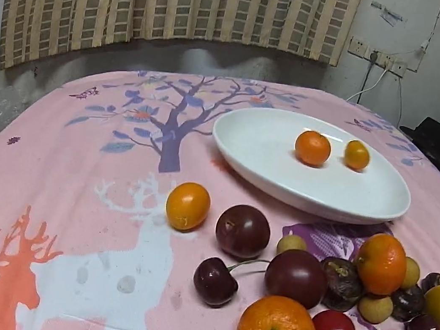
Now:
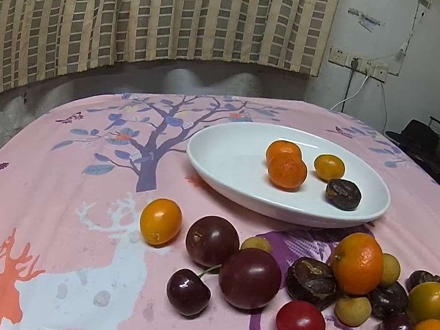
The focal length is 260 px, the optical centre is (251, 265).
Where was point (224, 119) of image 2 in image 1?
[245, 103]
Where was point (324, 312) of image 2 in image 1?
[349, 310]
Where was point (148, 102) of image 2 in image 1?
[166, 80]
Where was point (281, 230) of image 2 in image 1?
[306, 223]
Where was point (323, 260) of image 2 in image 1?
[346, 256]
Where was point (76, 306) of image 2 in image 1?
[98, 292]
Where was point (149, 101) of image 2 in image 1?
[167, 79]
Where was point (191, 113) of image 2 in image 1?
[212, 95]
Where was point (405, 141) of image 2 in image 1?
[418, 138]
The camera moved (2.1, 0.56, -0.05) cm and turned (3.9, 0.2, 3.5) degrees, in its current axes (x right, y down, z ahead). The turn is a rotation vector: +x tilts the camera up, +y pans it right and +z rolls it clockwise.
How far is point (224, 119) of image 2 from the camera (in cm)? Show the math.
Same point in image 1: (245, 103)
Lens distortion: too large to triangulate
Estimated depth ≈ 43.8 cm
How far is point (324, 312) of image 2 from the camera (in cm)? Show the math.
Same point in image 1: (349, 310)
Lens distortion: too large to triangulate
Estimated depth ≈ 18.7 cm
